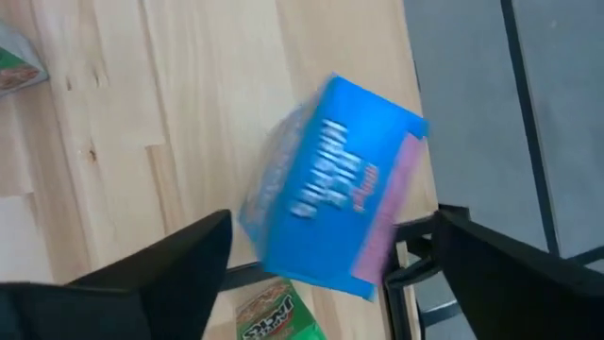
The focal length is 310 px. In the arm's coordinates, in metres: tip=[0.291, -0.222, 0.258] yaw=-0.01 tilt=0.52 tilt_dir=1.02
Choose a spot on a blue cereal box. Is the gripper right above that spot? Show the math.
Blue cereal box: at (325, 204)
Where the gripper would land: (335, 224)
Gap right in the picture: about -0.008 m
Gap up in the picture: about 0.008 m
Picture right, in the arm's axes = (cos(yaw), sin(yaw)) = (cos(-0.01), sin(-0.01)) = (1.000, -0.010)
Picture up, in the arm's axes = (-sin(yaw), cos(yaw)) = (0.010, 1.000)
Move = gap right * picture right + gap up * picture up = -0.008 * (1.000, -0.010) + 0.008 * (0.010, 1.000) = (-0.008, 0.008) m
Goal = tip + move = (0.291, -0.222) + (-0.008, 0.008) = (0.283, -0.214) m
Distance to move = sqrt((-0.008)^2 + 0.008^2) = 0.011 m
Lined up (within 0.02 m)? 0.011 < 0.02, so yes
